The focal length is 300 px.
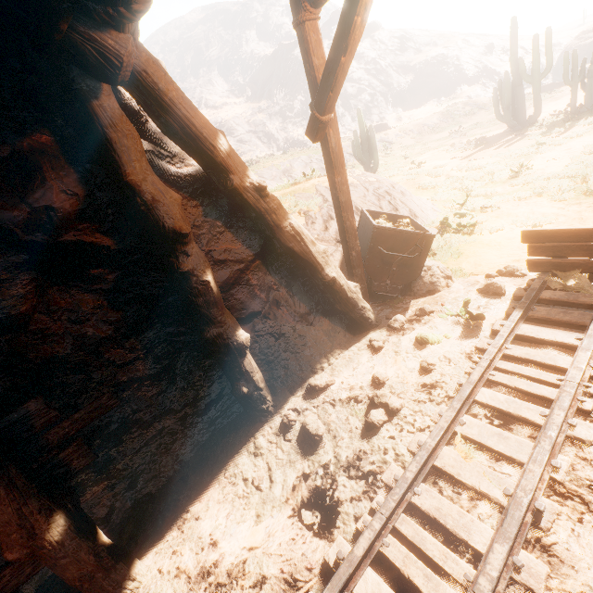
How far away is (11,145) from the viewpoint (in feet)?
7.04

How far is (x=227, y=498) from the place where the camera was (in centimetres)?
317

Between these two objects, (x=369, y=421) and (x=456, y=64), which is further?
(x=456, y=64)

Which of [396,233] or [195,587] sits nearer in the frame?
[195,587]

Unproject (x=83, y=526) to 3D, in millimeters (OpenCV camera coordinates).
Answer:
(-1681, 1820, 2344)

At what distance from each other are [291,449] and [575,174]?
435 inches

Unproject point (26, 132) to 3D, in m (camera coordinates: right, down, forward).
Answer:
(-1.99, -1.20, 2.18)

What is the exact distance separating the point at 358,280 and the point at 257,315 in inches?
81.4

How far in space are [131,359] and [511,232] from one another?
8.15m

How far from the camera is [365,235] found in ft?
17.6

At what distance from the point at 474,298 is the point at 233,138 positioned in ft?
170

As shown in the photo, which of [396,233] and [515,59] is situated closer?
[396,233]

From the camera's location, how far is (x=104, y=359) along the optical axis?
2.91 meters

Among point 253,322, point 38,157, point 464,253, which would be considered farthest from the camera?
point 464,253

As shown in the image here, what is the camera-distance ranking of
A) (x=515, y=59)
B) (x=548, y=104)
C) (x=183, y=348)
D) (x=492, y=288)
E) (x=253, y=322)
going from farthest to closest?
(x=548, y=104) > (x=515, y=59) > (x=492, y=288) > (x=253, y=322) > (x=183, y=348)

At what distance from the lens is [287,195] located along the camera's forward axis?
743 centimetres

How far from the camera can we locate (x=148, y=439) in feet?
10.9

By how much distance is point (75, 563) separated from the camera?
7.51ft

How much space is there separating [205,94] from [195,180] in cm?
7280

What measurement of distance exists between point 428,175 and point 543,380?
13.1m

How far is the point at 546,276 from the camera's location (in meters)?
4.16

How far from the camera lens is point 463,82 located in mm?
40469

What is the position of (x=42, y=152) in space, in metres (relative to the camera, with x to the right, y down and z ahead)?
(-1.95, -1.10, 2.27)
